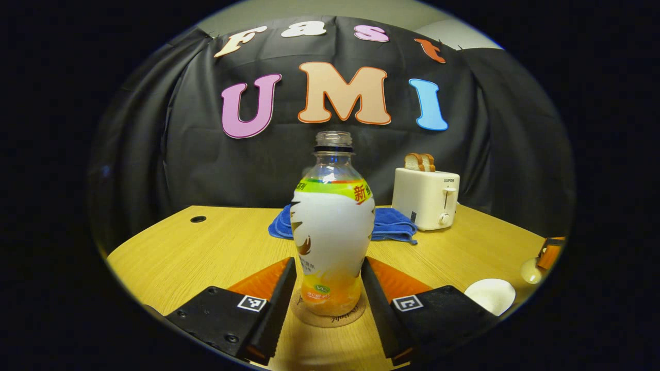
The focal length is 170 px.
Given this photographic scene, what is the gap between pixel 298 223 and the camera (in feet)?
0.336

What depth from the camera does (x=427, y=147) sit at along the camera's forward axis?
602mm

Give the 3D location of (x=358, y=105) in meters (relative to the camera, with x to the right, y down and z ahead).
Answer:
(0.110, -0.346, 0.533)

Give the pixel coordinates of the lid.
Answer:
(531,270)

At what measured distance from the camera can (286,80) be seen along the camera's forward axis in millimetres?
482

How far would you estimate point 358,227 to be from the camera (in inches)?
3.88

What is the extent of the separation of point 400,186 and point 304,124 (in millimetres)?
395

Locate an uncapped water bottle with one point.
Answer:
(332, 226)

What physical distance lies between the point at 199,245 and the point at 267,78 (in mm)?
658

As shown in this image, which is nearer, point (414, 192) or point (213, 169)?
point (414, 192)

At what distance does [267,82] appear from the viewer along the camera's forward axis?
0.476 m

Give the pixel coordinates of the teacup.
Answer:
(490, 296)

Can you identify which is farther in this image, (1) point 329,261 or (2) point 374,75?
(2) point 374,75

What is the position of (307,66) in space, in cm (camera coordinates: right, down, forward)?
(-8.4, -53.2, 46.6)

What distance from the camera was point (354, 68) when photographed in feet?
1.605

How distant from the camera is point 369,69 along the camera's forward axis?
1.628 feet

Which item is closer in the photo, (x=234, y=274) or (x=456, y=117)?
(x=234, y=274)

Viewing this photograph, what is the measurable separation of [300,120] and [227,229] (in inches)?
17.92

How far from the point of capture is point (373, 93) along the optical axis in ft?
1.728

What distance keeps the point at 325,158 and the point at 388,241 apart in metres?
0.291

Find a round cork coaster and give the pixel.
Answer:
(330, 318)
